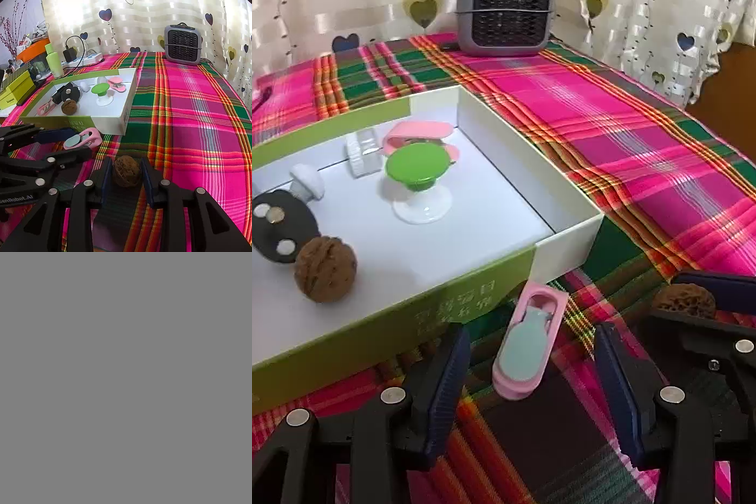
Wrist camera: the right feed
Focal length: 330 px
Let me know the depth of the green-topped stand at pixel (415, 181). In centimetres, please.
Roughly 14.9 centimetres
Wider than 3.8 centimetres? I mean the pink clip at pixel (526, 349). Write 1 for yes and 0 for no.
0
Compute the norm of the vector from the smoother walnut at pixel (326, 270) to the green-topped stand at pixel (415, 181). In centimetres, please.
Roughly 5.9 centimetres
